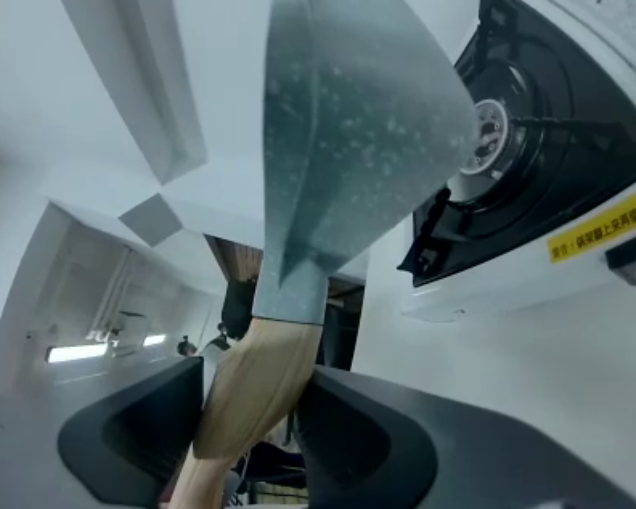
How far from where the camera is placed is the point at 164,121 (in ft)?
2.17

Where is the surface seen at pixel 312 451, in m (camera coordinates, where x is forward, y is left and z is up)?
(0.079, -0.002, -0.074)

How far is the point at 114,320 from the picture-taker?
7.867 feet

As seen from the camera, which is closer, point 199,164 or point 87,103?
point 87,103

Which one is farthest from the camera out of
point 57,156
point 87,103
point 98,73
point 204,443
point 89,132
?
point 57,156

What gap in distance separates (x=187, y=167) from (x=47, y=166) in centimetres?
80.2

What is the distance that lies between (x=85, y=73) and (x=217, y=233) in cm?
86.5

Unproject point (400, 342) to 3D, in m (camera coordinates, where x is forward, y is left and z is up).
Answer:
(0.345, -0.121, -0.125)

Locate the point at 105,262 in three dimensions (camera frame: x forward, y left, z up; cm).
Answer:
(217.1, 250.0, -11.6)

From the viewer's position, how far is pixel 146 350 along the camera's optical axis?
311.0 centimetres

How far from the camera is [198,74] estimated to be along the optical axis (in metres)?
0.51

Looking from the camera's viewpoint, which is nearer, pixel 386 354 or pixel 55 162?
pixel 386 354

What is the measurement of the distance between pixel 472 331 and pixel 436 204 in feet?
0.43

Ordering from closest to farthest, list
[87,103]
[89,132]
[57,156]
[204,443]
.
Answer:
[204,443], [87,103], [89,132], [57,156]

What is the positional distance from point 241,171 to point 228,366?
0.93 m

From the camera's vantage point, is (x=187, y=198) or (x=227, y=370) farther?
(x=187, y=198)

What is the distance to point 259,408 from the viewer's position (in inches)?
3.00

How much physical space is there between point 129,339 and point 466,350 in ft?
12.77

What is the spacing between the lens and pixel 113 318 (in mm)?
2361

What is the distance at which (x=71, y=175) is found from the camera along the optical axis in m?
0.69

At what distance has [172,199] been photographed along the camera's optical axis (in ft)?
2.73

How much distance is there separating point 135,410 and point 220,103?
778mm

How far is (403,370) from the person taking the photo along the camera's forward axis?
31.6 cm
